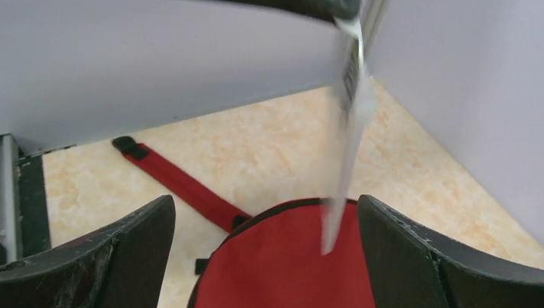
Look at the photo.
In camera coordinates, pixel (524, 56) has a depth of 19.7 in.
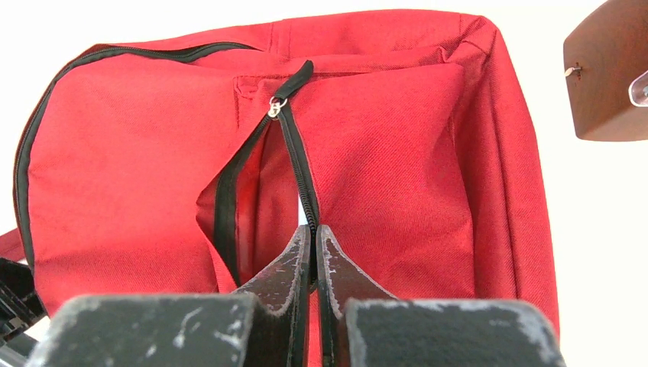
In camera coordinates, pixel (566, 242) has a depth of 11.5 in.
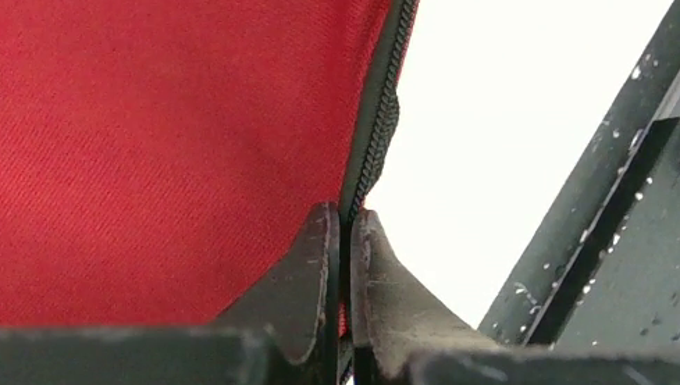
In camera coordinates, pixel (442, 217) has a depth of 10.8 in.
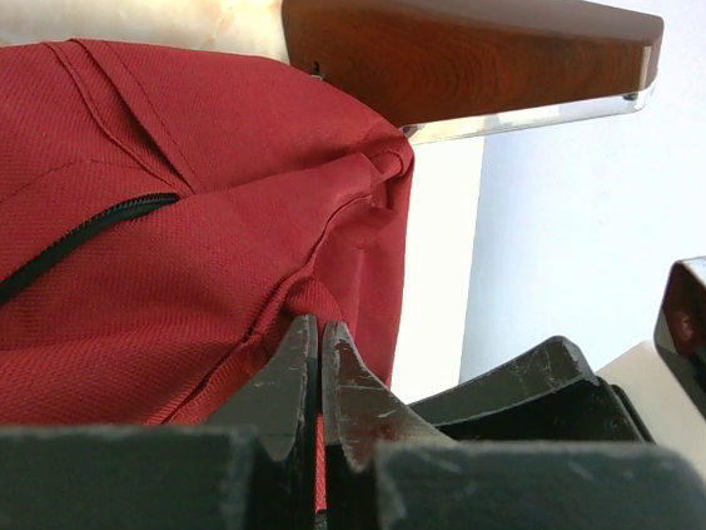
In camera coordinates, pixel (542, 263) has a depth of 30.5 in.
